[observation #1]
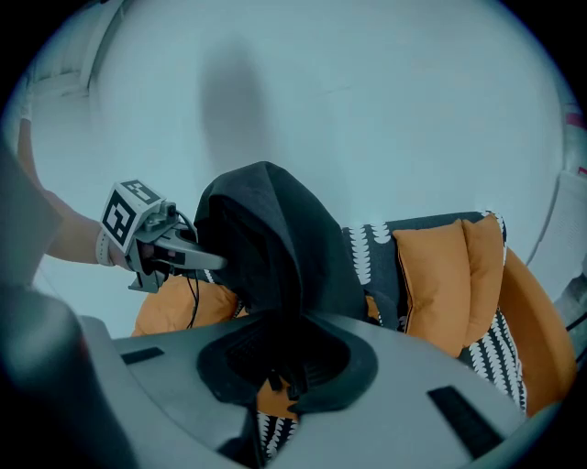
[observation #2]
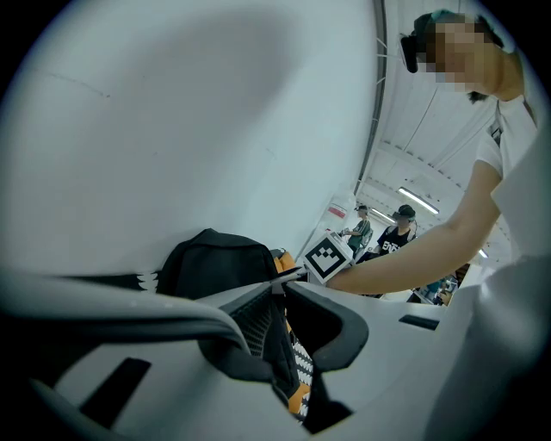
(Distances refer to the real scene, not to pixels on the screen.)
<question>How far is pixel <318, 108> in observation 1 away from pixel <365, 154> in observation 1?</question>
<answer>163 millimeters</answer>
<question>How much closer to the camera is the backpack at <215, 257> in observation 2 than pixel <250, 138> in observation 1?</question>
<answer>97 millimeters</answer>
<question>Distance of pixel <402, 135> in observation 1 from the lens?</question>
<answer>241 millimeters</answer>
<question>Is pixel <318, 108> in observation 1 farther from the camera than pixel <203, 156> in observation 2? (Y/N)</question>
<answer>Y</answer>
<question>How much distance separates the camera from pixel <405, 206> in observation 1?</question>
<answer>326 millimeters</answer>
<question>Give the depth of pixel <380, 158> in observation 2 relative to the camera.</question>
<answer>2302 millimeters</answer>
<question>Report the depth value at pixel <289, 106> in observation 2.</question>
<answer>297 millimeters</answer>
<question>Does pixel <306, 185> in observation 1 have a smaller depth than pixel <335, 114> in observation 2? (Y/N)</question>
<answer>Y</answer>
